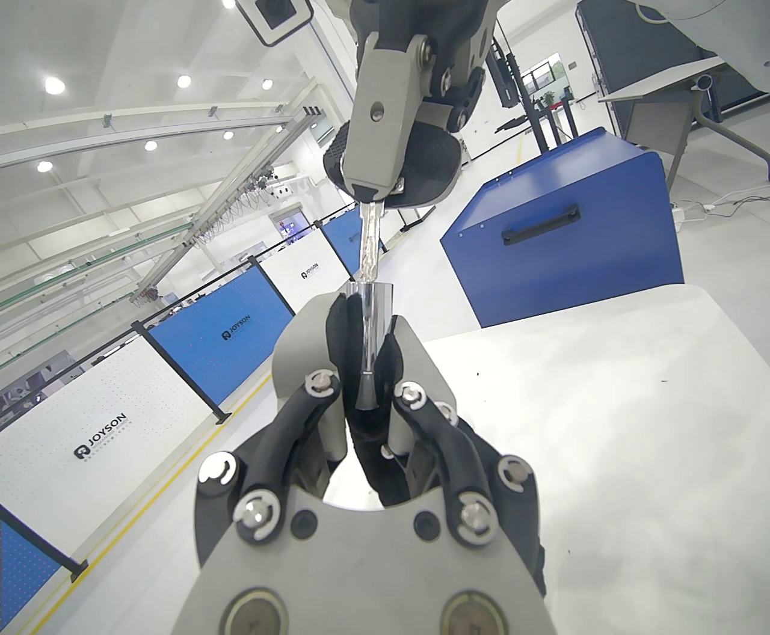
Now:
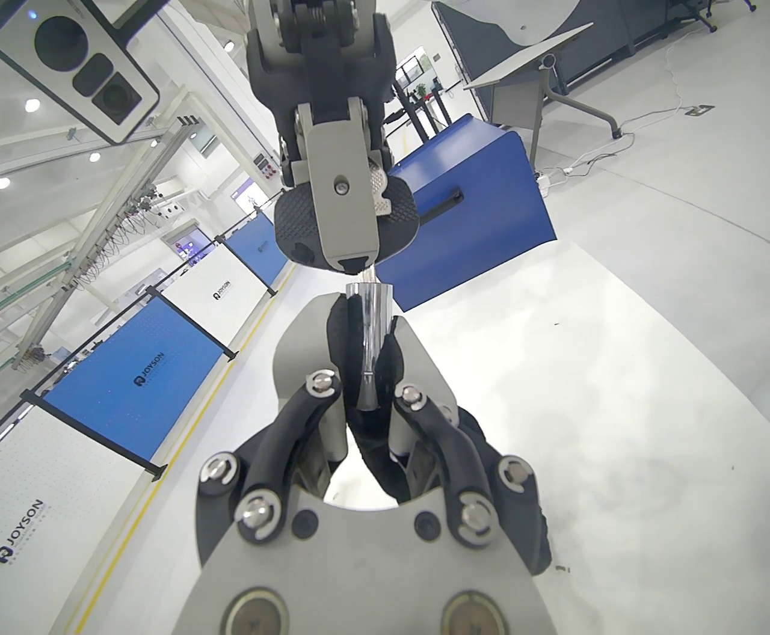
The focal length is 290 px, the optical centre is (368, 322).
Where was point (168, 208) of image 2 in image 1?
[280, 189]
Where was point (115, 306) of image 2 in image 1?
[221, 267]
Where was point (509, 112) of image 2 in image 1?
[649, 132]
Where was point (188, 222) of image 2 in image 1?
[294, 205]
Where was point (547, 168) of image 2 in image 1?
[684, 201]
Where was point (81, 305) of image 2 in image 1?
[194, 261]
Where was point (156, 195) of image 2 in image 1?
[272, 176]
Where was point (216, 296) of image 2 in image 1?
[304, 275]
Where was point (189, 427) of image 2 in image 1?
[256, 386]
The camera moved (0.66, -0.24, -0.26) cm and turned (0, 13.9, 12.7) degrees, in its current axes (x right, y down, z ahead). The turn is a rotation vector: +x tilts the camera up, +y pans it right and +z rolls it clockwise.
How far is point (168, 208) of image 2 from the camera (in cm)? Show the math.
In image 1: (280, 189)
Lens distortion: small
Corrected for the turn = (280, 189) rotated by (0, -13.9, -12.7) degrees = (163, 206)
Parallax in x = 163 - 168 = -5 px, too small to triangulate
Depth by eye ~ 597.6 cm
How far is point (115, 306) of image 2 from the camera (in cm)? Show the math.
In image 1: (221, 267)
Lens distortion: too large to triangulate
Depth by eye ~ 489.8 cm
